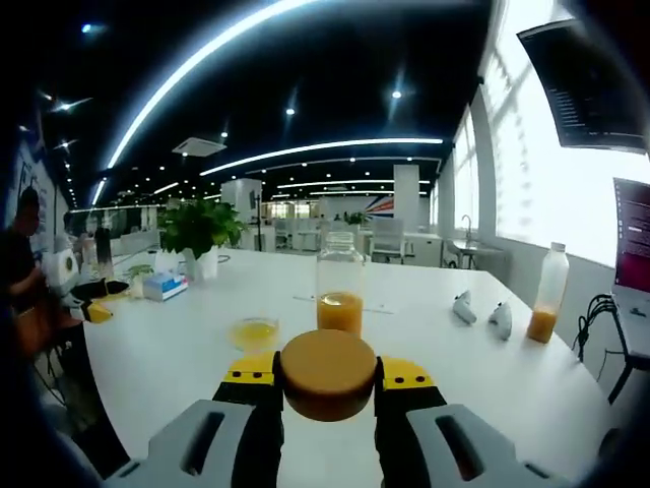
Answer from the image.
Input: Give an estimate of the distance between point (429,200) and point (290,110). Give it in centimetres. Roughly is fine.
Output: About 432 centimetres, straight-line.
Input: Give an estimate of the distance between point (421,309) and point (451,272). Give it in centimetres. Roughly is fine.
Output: About 51 centimetres, straight-line.
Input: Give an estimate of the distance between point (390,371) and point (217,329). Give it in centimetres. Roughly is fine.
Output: About 42 centimetres, straight-line.
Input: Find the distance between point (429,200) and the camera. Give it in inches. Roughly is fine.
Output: Point (429,200) sits about 216 inches away.
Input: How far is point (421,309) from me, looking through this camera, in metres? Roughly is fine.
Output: Roughly 0.52 metres from the viewpoint.
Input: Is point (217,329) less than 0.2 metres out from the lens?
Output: no
